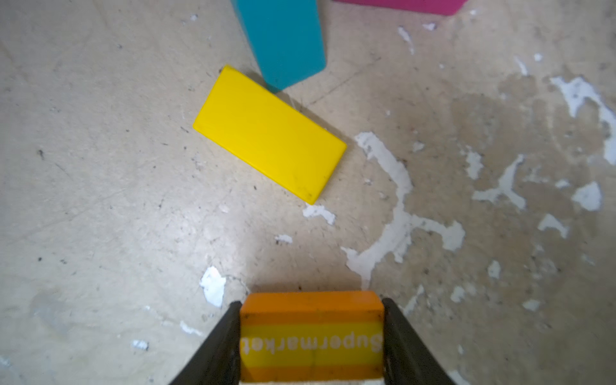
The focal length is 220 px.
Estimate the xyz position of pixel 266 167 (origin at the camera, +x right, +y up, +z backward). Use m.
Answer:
(-0.017, 0.009, -0.089)

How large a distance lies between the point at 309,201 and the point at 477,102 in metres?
0.10

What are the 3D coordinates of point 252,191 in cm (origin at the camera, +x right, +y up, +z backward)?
(-2.6, 0.0, -10.3)

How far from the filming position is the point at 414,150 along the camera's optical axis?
0.11 metres

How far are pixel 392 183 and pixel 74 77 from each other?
0.15m

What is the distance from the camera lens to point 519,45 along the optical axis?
4.20 inches

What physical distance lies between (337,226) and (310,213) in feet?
0.05

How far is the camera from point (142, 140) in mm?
100

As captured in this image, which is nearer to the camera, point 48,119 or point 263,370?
point 263,370

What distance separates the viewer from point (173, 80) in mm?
100

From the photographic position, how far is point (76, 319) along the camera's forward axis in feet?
0.33

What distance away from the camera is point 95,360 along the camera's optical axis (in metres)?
0.10

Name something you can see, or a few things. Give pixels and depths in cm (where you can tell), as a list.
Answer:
- teal block (283,36): 8.9 cm
- yellow block (270,132): 8.8 cm
- magenta block (399,5)

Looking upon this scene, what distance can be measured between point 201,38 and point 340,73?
66mm

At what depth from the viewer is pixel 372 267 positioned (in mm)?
106

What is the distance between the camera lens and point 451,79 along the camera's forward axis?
106mm

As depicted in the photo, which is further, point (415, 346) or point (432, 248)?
point (432, 248)
